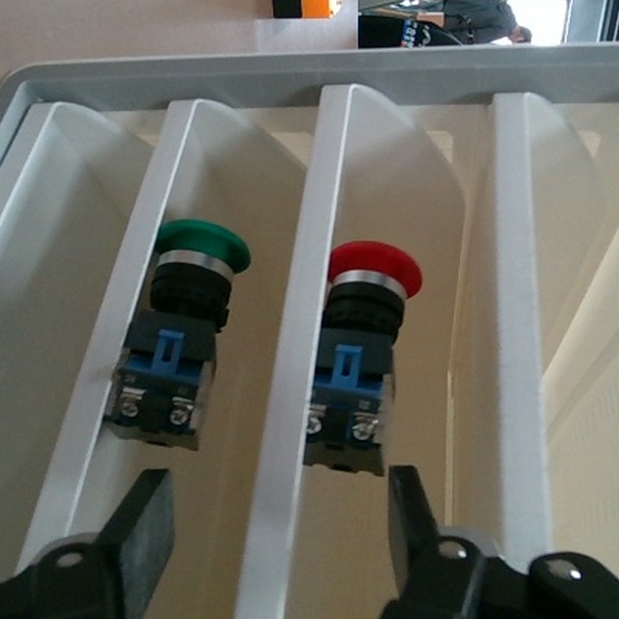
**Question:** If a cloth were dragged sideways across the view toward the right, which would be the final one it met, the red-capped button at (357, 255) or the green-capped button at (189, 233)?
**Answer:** The red-capped button

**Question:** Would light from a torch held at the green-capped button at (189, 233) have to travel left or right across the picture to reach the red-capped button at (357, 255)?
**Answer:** Right

